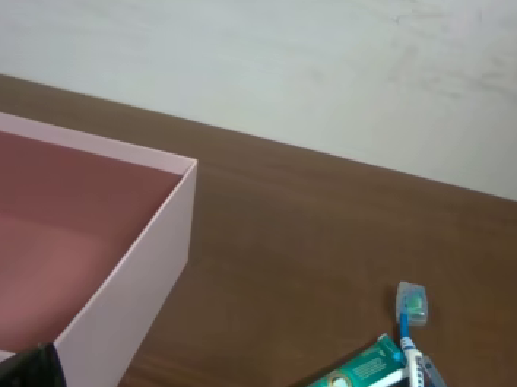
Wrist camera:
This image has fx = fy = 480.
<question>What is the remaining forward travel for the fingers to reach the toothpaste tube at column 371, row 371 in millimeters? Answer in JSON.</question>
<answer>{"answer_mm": 160}</answer>
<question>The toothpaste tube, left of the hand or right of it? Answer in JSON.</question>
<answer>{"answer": "right"}</answer>
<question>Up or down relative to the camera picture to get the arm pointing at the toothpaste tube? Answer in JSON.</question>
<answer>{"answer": "down"}</answer>
